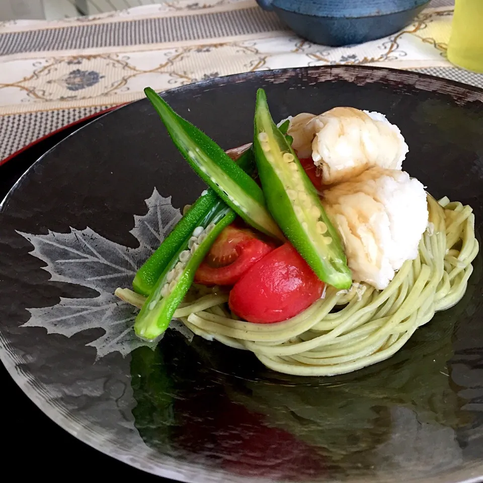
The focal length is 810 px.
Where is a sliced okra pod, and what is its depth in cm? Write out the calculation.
Location: (297, 200)
Opposite edges: (257, 92), (340, 288)
Size in the image = √((340 − 257)² + (288 − 92)²) = 213 px
True size ≈ 7.9 cm
Depth = focal length × true size / size in the image = 810 × 7.9 / 213 = 30.0 cm
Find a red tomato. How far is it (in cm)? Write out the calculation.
Location: (275, 287)
Opposite edges: (231, 309), (311, 270)
Size in the image = √((311 − 231)² + (309 − 270)²) = 89 px
True size ≈ 3.3 cm
Depth = focal length × true size / size in the image = 810 × 3.3 / 89 = 30.0 cm
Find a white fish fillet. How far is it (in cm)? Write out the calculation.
Location: (347, 142)
Opposite edges: (288, 133), (408, 148)
Size in the image = √((408 − 288)² + (148 − 133)²) = 121 px
True size ≈ 4.8 cm
Depth = focal length × true size / size in the image = 810 × 4.8 / 121 = 32.1 cm
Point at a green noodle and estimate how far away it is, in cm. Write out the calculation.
Location: (356, 306)
Opposite edges: (203, 336), (477, 251)
Size in the image = √((477 − 203)² + (336 − 251)²) = 287 px
True size ≈ 11.3 cm
Depth = focal length × true size / size in the image = 810 × 11.3 / 287 = 31.9 cm
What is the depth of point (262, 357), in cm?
30.8
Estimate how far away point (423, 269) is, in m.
0.332
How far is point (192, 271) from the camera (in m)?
0.307
